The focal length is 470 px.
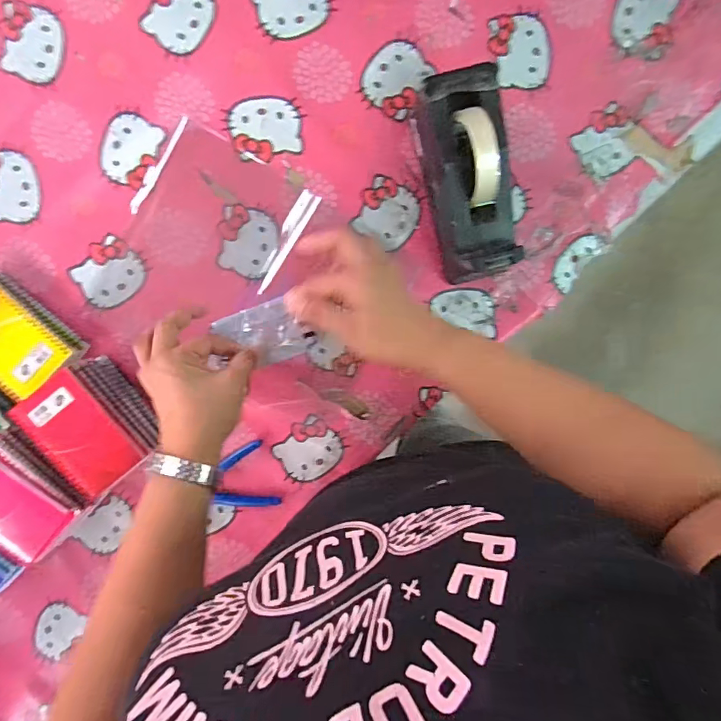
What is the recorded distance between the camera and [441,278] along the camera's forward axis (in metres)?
0.565

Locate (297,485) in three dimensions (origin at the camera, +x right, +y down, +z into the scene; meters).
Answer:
(-0.079, 0.156, 0.591)

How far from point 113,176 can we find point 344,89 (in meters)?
0.282

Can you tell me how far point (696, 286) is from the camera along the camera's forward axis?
156.6 cm

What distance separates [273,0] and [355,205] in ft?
0.779

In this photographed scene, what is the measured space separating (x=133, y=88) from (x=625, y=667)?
2.192ft

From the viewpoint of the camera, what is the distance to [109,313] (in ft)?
1.840

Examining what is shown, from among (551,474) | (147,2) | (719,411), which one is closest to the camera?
(551,474)

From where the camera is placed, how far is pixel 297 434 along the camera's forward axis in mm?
583

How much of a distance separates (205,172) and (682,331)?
5.519 ft

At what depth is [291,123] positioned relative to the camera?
1.778ft

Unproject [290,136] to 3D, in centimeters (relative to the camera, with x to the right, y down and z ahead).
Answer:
(-8.0, -25.8, 54.4)

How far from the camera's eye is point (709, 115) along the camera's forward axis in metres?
0.547

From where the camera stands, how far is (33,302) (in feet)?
1.771

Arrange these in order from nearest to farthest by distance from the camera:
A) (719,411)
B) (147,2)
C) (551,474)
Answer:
(551,474) < (147,2) < (719,411)

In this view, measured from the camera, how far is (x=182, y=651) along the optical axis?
0.230 m

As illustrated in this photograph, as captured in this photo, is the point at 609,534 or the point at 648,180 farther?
the point at 648,180

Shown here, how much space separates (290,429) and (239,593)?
1.114 ft

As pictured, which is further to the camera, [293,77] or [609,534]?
[293,77]

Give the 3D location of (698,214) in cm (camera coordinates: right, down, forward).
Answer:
(110.8, -47.7, 154.7)

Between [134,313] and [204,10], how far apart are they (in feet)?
1.138

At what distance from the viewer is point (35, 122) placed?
1.742 feet

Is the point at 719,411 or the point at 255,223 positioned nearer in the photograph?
the point at 255,223
